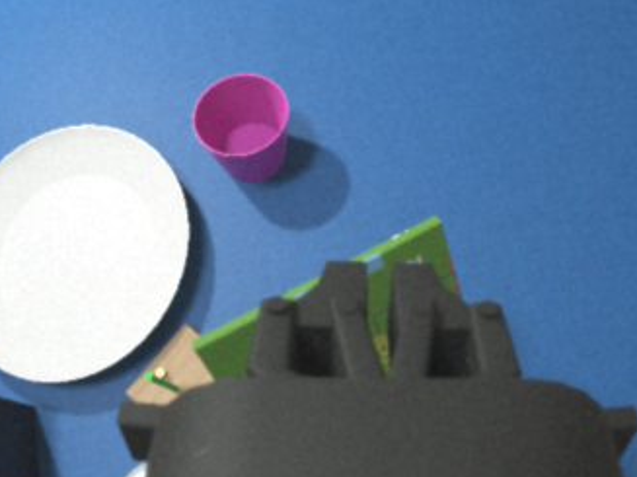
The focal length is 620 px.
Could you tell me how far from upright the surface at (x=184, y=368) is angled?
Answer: Approx. 90°
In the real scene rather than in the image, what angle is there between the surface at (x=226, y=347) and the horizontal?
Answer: Approx. 53°
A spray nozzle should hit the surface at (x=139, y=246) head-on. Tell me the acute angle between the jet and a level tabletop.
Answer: Approx. 90°
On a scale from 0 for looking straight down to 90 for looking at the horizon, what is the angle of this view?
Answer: Approx. 21°
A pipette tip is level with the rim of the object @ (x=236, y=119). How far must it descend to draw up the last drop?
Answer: Approx. 2in
